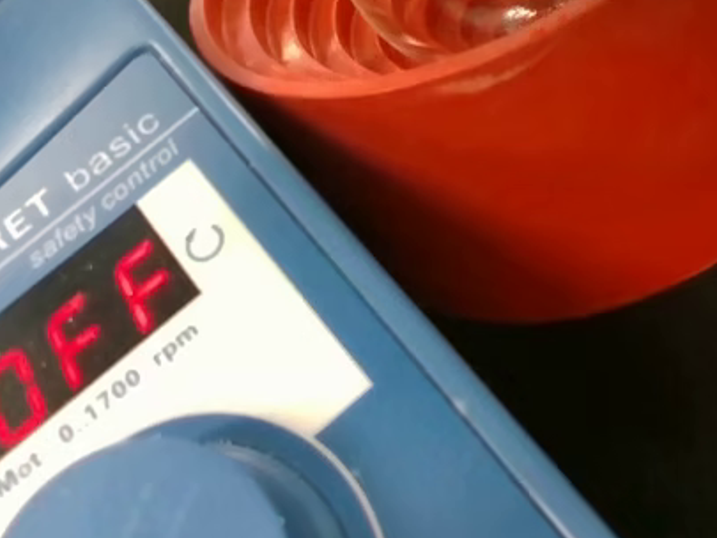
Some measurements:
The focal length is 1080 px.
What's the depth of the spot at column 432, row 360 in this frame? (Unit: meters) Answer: Around 0.111 m.
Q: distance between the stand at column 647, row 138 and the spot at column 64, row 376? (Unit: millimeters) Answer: Around 75 mm.
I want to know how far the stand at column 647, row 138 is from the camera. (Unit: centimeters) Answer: Around 13.3 cm.
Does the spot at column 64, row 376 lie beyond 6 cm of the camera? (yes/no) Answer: Yes.
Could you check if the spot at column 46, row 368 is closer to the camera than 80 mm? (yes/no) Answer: No.
